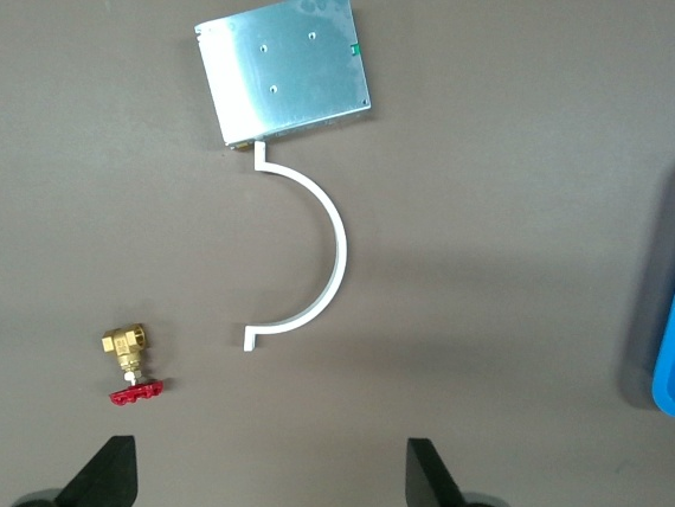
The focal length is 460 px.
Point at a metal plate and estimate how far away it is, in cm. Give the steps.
Pixel: (284, 68)
Edges: (211, 87), (359, 48)
Span in pixels = sqrt((359 - 211)**2 + (87 - 48)**2) = 153 px
Actual span ~ 12.9 cm
Distance = focal length * actual span / span in pixels = 460 * 12.9 / 153 = 38.8 cm
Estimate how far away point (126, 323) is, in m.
0.467
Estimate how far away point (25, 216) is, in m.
0.445
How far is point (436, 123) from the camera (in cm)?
43.1
